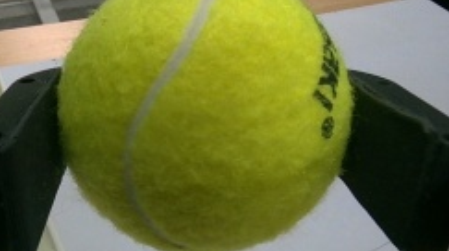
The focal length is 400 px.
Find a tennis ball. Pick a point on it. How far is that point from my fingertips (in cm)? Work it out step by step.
Where the fingertips would meet: at (191, 113), depth ≈ 10.8 cm
Tennis ball: at (207, 98), depth ≈ 7.6 cm
Ahead = object depth - fingertip depth = 7.6 - 10.8 = -3.2 cm
Right of the fingertips ≈ 0.2 cm
Down from the fingertips ≈ -0.2 cm
Total distance = sqrt(ahead^2 + right^2 + down^2) = sqrt((-3.2)^2 + 0.2^2 + (-0.2)^2) = 3.2 cm
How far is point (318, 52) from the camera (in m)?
0.09
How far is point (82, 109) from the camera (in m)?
0.09
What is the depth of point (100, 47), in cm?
8.5
